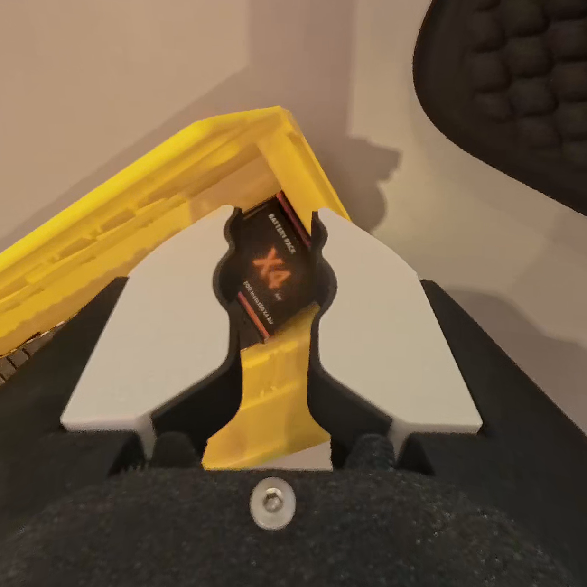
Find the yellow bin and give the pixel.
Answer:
(100, 228)

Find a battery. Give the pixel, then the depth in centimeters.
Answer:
(274,270), 16.0 centimeters

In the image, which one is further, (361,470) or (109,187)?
(109,187)

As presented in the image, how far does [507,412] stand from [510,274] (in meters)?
0.162

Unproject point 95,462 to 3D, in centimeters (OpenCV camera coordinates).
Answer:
(-2.9, 2.4, 6.0)

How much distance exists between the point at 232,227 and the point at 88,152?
0.143 metres

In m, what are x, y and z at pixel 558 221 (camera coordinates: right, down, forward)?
(0.132, -0.038, 0.193)

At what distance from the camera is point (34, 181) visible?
213 mm

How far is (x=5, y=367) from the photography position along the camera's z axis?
0.721 ft

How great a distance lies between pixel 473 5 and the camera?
0.464 ft

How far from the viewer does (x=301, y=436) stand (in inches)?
6.00

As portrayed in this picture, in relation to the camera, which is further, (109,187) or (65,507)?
(109,187)

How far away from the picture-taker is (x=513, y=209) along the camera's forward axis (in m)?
0.192

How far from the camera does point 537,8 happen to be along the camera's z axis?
0.139 m

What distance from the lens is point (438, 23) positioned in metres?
0.149

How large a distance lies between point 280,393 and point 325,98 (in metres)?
0.139

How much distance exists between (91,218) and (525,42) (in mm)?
178

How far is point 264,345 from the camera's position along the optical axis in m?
0.187
